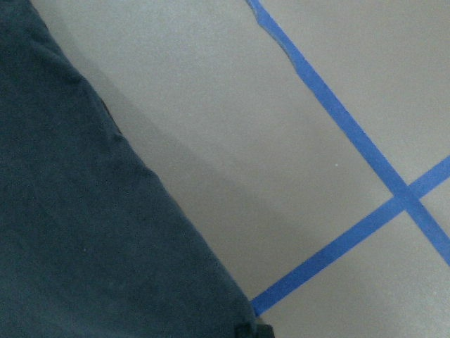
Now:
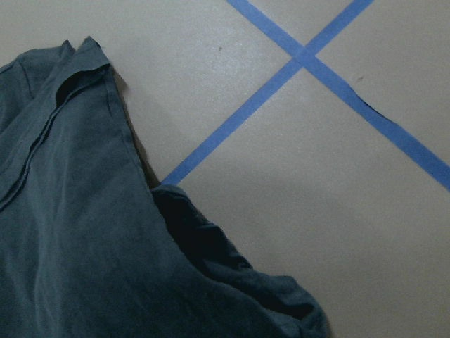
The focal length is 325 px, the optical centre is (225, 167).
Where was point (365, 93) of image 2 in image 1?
out of view
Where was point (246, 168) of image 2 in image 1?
out of view
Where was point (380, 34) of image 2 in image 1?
out of view
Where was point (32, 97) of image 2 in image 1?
out of view
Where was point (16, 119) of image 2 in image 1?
out of view
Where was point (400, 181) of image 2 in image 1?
out of view
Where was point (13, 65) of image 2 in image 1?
out of view
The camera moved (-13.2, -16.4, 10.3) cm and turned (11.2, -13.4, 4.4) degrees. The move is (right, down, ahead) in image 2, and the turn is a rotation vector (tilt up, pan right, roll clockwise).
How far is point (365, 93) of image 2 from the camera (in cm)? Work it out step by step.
Match in image 1: out of view, so can't triangulate
Estimated depth ≈ 19.5 cm
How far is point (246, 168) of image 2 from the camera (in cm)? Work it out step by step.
Match in image 1: out of view, so can't triangulate
Estimated depth ≈ 21.0 cm
